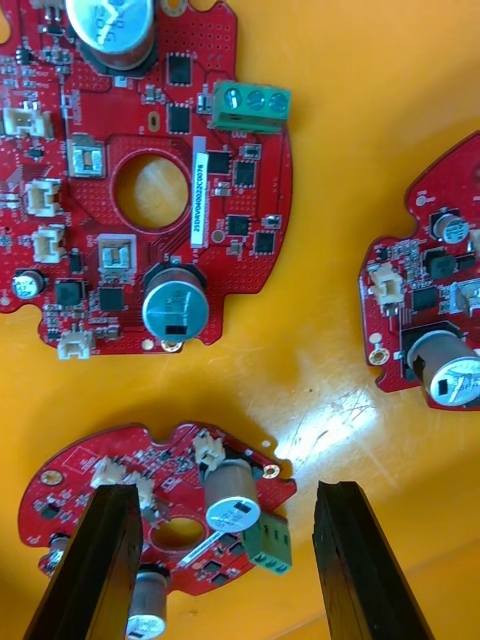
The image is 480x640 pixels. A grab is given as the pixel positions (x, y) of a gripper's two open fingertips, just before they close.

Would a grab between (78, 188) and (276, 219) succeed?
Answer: No

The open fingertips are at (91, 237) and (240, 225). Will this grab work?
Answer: No

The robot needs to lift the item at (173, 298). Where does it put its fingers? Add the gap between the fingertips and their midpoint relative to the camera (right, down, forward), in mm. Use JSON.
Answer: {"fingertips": [[105, 305], [244, 288]], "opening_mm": 38, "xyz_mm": [-15, -4, 106]}

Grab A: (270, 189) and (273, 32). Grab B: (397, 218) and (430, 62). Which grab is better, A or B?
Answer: A

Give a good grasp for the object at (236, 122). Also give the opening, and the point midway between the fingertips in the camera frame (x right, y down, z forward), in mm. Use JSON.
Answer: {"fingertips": [[240, 181], [247, 41]], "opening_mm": 31, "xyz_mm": [3, -47, 95]}

